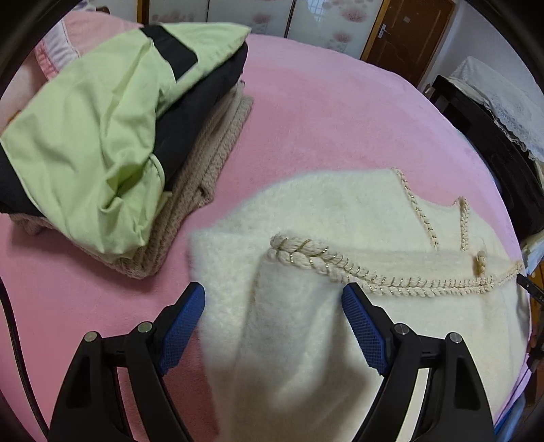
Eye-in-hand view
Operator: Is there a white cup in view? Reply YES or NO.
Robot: NO.
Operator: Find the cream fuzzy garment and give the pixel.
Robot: <340, 221>
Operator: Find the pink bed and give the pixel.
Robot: <323, 112>
